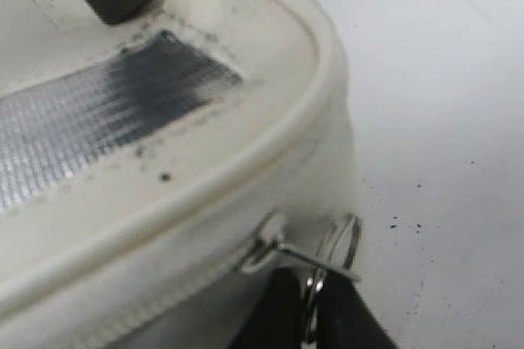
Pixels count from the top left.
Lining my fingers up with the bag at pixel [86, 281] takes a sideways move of 30 mm to the left.
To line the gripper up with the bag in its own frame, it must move 34 mm up.
